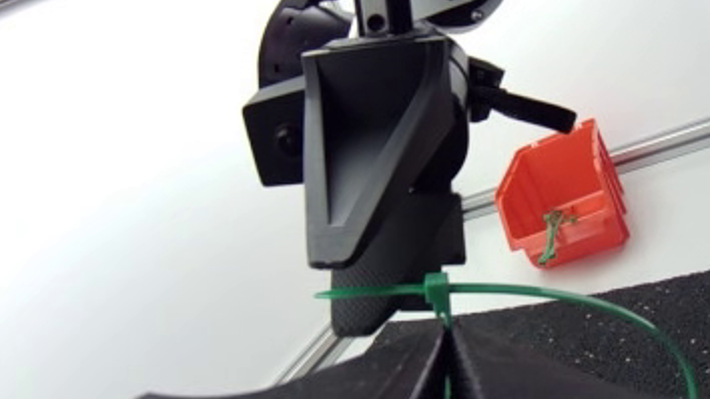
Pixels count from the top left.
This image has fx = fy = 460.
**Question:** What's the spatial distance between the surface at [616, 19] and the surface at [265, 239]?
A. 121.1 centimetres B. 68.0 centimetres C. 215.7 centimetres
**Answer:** B

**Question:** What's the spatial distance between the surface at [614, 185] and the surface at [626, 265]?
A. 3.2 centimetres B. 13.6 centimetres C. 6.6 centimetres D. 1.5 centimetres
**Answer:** B

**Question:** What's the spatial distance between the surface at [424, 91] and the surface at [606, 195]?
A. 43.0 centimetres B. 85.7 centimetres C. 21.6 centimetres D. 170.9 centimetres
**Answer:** A

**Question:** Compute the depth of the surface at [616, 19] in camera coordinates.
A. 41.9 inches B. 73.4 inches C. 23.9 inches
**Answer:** C

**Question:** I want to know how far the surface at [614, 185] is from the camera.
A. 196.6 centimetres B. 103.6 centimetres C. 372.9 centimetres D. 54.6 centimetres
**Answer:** D

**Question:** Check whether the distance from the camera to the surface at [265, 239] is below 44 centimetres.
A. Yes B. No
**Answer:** B

